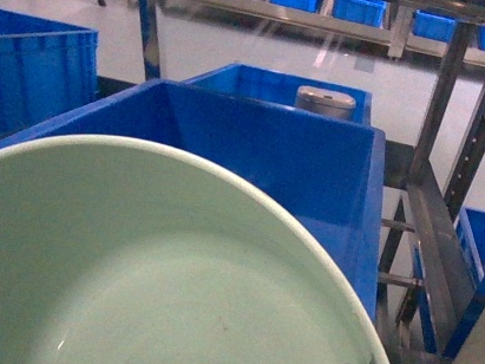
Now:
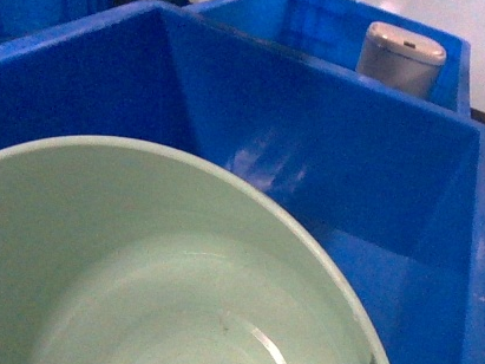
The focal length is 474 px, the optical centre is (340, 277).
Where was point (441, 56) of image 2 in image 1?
[352, 102]
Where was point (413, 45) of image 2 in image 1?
[331, 97]
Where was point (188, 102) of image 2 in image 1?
[185, 140]
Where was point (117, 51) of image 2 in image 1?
[145, 107]
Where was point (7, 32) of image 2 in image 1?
[32, 119]
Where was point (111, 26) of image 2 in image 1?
[142, 92]
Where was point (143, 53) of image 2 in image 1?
[157, 109]
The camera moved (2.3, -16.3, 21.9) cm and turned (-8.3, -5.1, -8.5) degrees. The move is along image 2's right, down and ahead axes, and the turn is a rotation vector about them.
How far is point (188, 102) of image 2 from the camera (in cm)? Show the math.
Match in image 1: (185, 140)
Lens distortion: small
With the camera's turn undone = (185, 140) rotated by (8.3, 5.1, 8.5) degrees = (251, 47)
Disparity in x = 251 - 188 = 63 px
Pixels from centre = 251 - 340 = -89 px
Depth = (focal length · move right - pixels from centre · move ahead) / disparity = (474 · 2.3 - (-89) · 21.9) / 63 = (1090.2 - (-1949.1)) / 63 = 3039.3 / 63 = 48.2 cm
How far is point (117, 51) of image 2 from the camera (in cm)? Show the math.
Match in image 1: (145, 107)
Lens distortion: small
With the camera's turn undone = (145, 107) rotated by (8.3, 5.1, 8.5) degrees = (214, 6)
Disparity in x = 214 - 117 = 97 px
Pixels from centre = 214 - 340 = -126 px
Depth = (focal length · move right - pixels from centre · move ahead) / disparity = (474 · 2.3 - (-126) · 21.9) / 97 = (1090.2 - (-2759.4)) / 97 = 3849.6 / 97 = 39.7 cm
